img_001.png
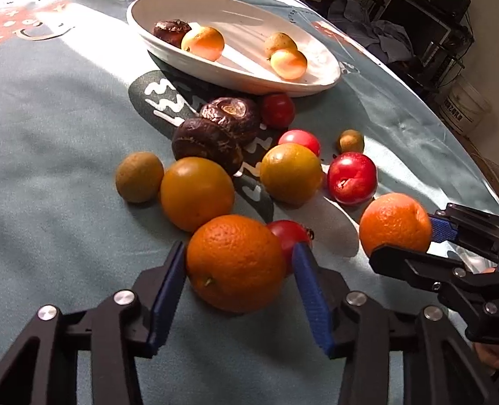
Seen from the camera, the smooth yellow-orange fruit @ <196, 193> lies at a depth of 12.4 cm.
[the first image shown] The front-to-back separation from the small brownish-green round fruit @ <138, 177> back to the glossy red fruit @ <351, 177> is 5.1 cm.
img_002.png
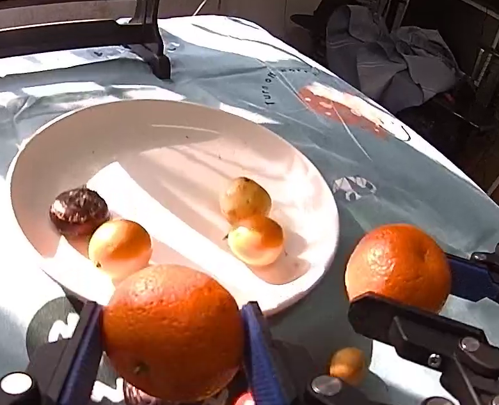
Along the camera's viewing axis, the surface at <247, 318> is 11.5 cm out.
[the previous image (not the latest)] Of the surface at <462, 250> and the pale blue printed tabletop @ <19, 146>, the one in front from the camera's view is the pale blue printed tabletop @ <19, 146>.
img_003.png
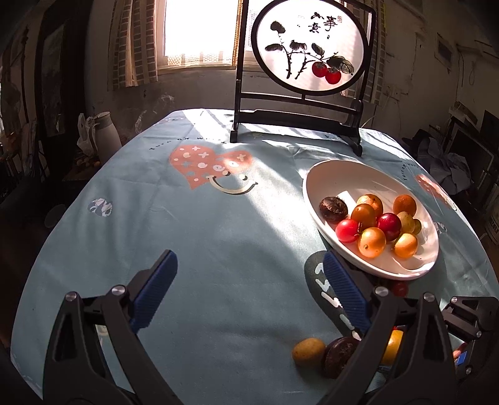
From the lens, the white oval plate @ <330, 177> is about 31.7 cm away.
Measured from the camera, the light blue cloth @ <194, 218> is 23.8 cm away.
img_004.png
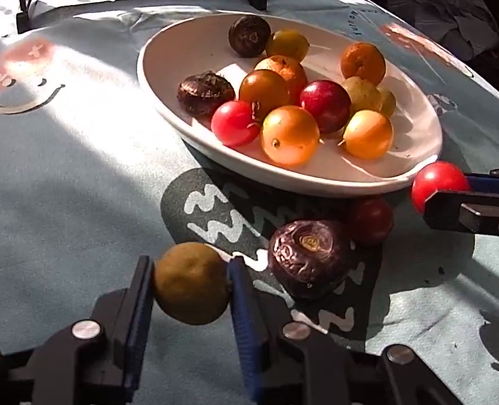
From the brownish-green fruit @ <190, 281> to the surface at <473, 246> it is 22.1 cm.
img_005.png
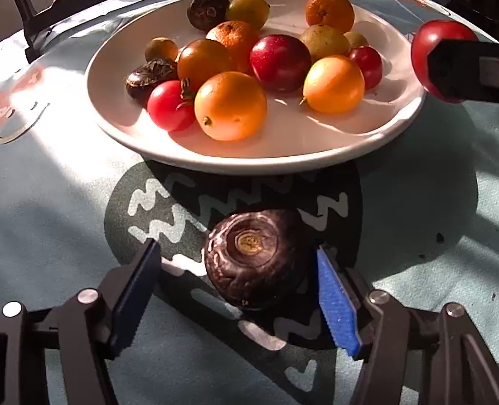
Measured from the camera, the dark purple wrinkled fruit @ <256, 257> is 10.7 cm away.
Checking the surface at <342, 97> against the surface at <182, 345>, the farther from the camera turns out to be the surface at <342, 97>.
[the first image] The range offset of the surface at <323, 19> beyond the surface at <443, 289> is 43.7 cm.
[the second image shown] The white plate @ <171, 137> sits 37.7 cm from the camera.
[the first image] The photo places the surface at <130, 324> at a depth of 6.9 cm.
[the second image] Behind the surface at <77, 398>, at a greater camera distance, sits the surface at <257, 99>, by 41.9 cm.
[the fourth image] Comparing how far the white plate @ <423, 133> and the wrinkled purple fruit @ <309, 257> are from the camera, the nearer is the wrinkled purple fruit.
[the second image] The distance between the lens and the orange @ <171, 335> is 9.6 cm.
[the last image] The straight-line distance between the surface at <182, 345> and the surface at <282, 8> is 30.8 cm.
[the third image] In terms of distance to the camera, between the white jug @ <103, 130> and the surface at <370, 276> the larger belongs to the white jug @ <103, 130>.
